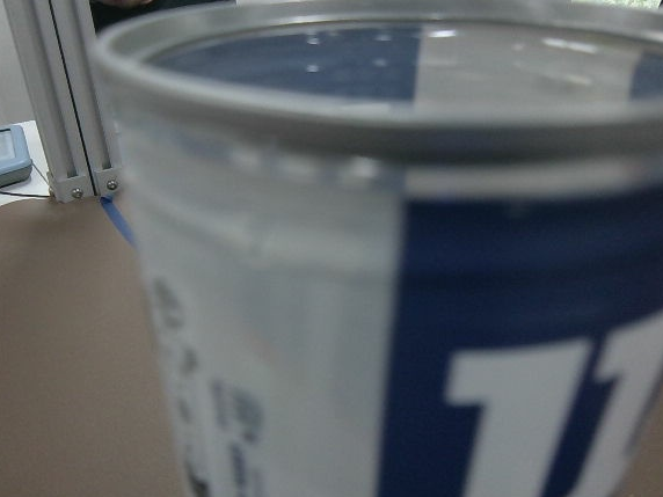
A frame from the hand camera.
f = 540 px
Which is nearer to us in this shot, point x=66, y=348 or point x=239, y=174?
Point x=239, y=174.

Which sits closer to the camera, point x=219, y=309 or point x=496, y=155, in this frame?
Point x=219, y=309.

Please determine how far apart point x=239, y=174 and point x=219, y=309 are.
About 3.8 cm.

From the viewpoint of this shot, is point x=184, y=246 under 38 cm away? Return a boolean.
True

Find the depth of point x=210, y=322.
About 14.8 cm.

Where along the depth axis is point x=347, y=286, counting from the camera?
About 13.3 cm.

